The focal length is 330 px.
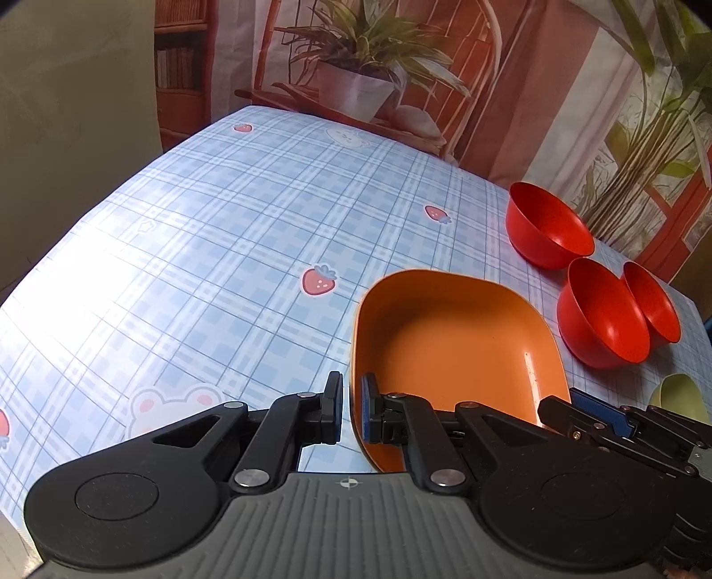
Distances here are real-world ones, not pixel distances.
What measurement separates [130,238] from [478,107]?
48.9 centimetres

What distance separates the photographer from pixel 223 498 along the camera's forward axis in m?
0.052

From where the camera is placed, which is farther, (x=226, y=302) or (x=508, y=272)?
(x=508, y=272)

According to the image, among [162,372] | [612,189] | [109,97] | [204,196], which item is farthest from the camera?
[109,97]

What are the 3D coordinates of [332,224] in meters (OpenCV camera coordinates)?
(-0.017, -0.064, 0.279)

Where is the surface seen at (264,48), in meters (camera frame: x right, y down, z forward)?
(-0.157, -0.451, 0.456)

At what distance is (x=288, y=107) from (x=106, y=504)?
645 mm

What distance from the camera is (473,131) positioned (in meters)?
0.454

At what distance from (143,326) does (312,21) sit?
0.516 m

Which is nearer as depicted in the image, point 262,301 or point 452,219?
point 262,301

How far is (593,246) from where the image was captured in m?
0.271

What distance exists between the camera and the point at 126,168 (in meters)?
0.774

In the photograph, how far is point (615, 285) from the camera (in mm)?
250

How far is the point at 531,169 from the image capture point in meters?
0.453

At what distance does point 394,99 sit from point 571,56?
11.61 inches

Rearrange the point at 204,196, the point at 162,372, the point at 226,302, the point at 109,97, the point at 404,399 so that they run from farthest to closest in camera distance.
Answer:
the point at 109,97 → the point at 204,196 → the point at 226,302 → the point at 162,372 → the point at 404,399

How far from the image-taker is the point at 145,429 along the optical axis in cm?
14.9

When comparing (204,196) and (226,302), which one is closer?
(226,302)

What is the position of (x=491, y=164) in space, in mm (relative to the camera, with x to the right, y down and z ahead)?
(232, -224, 483)

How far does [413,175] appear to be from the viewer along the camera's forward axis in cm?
36.1

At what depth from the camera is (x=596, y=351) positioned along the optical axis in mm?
204

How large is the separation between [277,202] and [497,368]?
226mm

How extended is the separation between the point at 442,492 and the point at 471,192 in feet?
1.239
